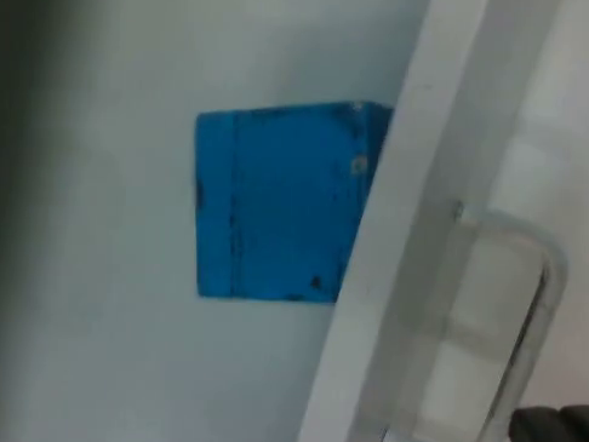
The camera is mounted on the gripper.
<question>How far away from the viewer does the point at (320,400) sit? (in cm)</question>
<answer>18.2 cm</answer>
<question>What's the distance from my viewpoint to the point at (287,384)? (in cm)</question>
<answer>25.6 cm</answer>
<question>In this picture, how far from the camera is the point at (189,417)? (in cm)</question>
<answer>27.4 cm</answer>
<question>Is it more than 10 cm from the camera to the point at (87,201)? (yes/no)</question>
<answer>yes</answer>
